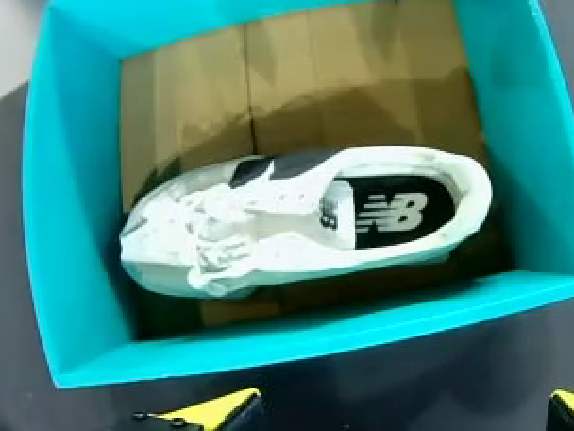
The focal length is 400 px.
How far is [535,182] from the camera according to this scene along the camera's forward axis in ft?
0.81

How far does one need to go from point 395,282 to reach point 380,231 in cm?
6.3

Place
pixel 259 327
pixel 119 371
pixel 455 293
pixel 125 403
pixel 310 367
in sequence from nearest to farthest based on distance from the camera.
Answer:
pixel 119 371 < pixel 455 293 < pixel 259 327 < pixel 310 367 < pixel 125 403

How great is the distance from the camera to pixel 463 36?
338 millimetres

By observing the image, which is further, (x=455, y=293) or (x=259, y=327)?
(x=259, y=327)

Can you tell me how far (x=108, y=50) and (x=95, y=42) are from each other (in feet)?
0.08

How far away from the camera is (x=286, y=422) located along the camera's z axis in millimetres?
339

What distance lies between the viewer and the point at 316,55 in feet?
1.18

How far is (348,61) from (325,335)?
25.6 centimetres

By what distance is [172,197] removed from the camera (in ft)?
0.98

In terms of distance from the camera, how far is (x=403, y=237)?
28.9 centimetres

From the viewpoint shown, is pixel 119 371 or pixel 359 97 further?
pixel 359 97

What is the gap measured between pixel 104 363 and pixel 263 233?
0.16m

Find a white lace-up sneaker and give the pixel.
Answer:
(304, 220)

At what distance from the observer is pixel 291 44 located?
0.36 metres

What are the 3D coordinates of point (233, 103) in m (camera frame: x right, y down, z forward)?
(-0.055, -0.105, 0.368)

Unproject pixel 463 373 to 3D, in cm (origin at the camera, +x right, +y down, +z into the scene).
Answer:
(15.6, 14.5, 31.5)

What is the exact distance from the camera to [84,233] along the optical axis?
1.009 feet
